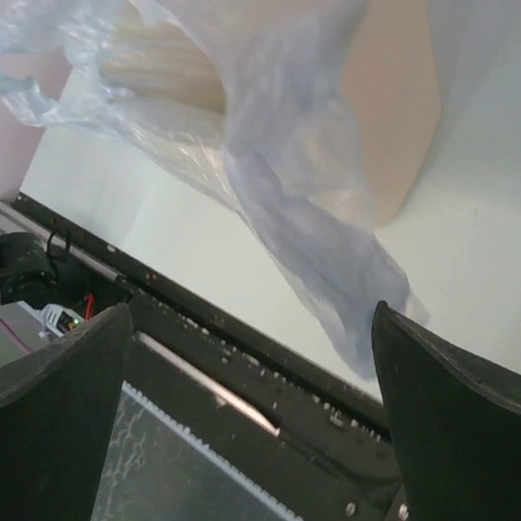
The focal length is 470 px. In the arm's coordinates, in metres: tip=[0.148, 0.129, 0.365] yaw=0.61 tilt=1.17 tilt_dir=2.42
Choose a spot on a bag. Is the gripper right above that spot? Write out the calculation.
Bag: at (185, 62)
Going straight down, the gripper lands at: (430, 345)
Error right in the image: about -0.129 m
Error up in the image: about 0.212 m
Image right, in the arm's axes = (cos(yaw), sin(yaw)) = (cos(0.61), sin(0.61)) = (0.820, 0.573)
Image up, in the arm's axes = (-sin(yaw), cos(yaw)) = (-0.573, 0.820)
Move = error right * image right + error up * image up = -0.129 * (0.820, 0.573) + 0.212 * (-0.573, 0.820) = (-0.227, 0.100) m
Goal = tip + move = (0.148, 0.129) + (-0.227, 0.100) = (-0.079, 0.229) m
Distance to move = sqrt((-0.227)^2 + 0.100^2) = 0.248 m
Lined up (within 0.02 m)? 0.248 >= 0.02, so no
